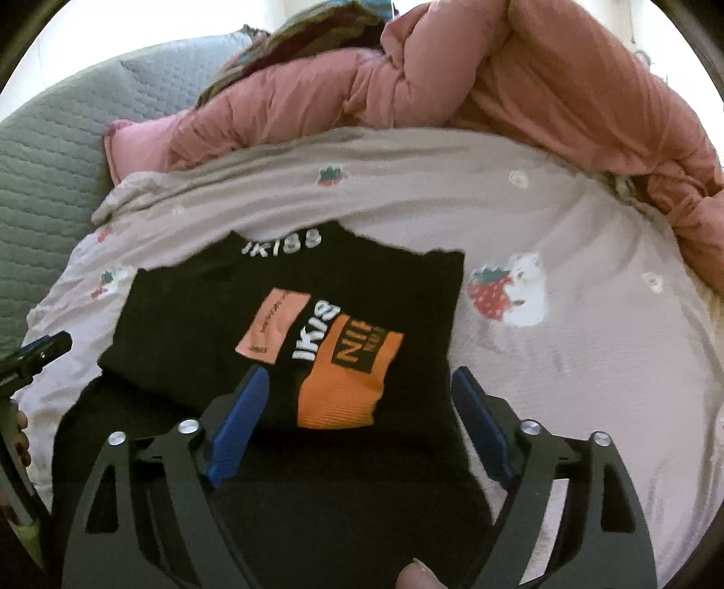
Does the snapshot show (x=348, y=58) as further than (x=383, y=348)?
Yes

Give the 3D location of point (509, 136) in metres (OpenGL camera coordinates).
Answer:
(0.272, 0.294, -0.390)

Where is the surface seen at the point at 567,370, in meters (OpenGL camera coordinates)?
(0.162, -0.056, -0.167)

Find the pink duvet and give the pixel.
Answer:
(521, 77)

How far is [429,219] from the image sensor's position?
0.973ft

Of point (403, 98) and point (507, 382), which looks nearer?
point (507, 382)

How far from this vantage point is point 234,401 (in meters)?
0.084

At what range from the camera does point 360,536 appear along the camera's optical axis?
10.3 cm

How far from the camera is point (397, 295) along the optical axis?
22.6 cm

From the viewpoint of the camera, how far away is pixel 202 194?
43.9 cm

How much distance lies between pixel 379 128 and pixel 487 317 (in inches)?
14.80

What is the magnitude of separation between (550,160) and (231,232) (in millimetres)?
512

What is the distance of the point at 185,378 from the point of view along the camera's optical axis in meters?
0.179

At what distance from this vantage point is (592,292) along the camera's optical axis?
0.204 metres

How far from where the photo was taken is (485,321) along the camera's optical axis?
21.2 cm

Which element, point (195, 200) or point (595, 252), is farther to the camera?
point (195, 200)

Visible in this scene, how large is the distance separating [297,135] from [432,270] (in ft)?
1.294

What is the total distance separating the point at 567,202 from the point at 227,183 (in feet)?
1.815
